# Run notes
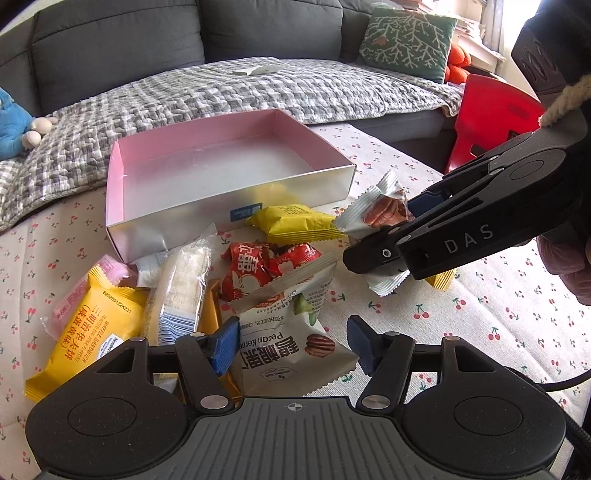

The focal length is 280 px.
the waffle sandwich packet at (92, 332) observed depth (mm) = 135
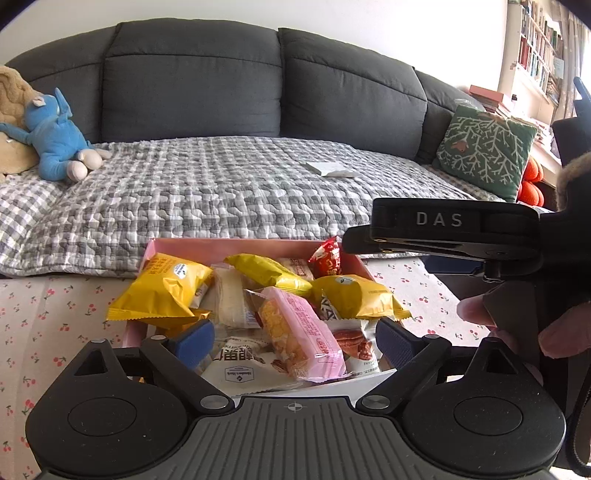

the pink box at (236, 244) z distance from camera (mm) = 324
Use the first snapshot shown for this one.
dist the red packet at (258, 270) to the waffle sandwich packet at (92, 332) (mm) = 123
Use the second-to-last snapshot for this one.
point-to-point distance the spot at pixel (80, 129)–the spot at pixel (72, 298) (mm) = 361
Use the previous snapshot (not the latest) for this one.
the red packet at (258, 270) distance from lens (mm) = 189
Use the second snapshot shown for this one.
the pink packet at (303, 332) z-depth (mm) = 186
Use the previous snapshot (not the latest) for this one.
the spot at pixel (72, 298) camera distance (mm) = 167
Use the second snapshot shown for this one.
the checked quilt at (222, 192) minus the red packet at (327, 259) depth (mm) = 57
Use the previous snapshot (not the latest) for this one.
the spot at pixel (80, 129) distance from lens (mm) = 332
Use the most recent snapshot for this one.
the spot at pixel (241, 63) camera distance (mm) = 684
